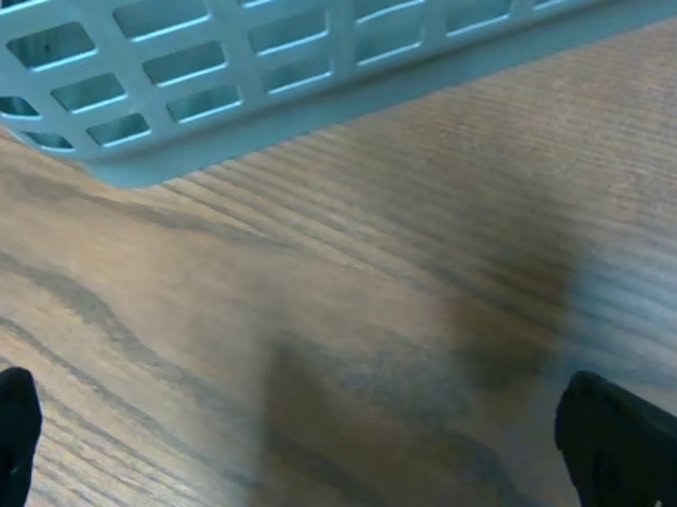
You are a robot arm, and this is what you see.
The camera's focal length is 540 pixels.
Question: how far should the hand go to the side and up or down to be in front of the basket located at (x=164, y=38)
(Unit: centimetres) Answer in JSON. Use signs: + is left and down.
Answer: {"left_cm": 3.9, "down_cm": -4.8}

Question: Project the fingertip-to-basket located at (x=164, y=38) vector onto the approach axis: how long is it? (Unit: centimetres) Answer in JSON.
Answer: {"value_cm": 9.8}

